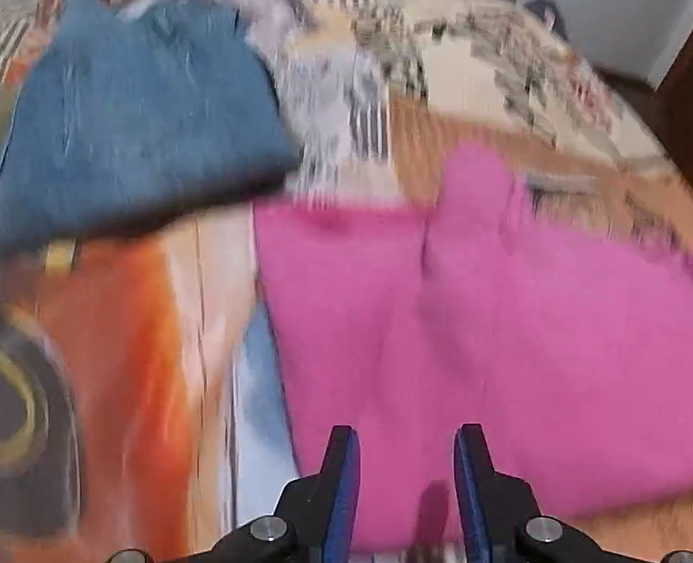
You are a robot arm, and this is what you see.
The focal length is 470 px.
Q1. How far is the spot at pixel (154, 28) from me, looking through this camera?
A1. ~37.9 cm

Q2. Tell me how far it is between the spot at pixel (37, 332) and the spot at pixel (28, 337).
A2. ~0.6 cm

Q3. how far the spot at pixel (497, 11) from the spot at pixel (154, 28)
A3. ~48.0 cm

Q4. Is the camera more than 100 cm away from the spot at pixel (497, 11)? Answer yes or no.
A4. no

